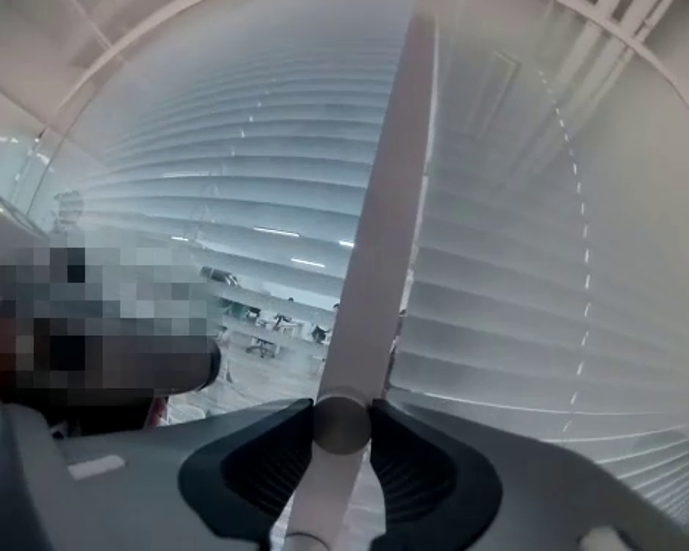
Is the gap between the camera and the spot at <462, 107> smaller than 9.4 centimetres?
Answer:
no
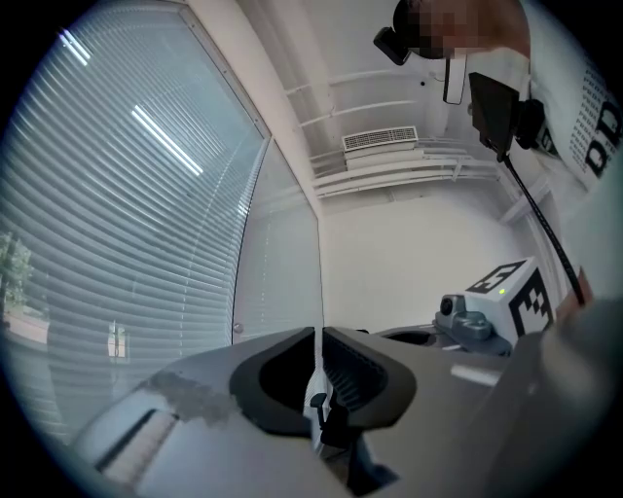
Is the gap between the camera and the spot at <384, 258> smaller than 100 centimetres?
Answer:
no
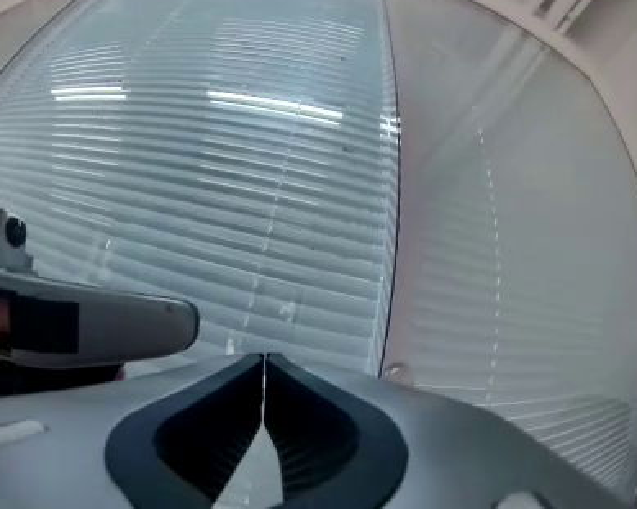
Is the gap between the camera and the spot at <431, 233> smaller than 70 centimetres?
Answer:
yes
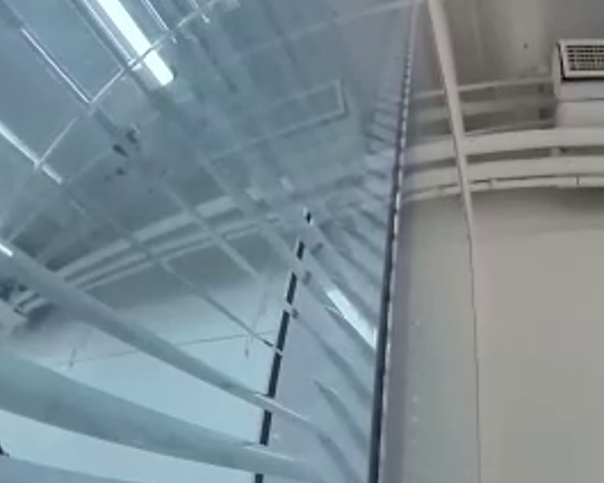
Is the gap between the camera and the spot at <536, 333> smaller than 62 centimetres?
Answer:
no
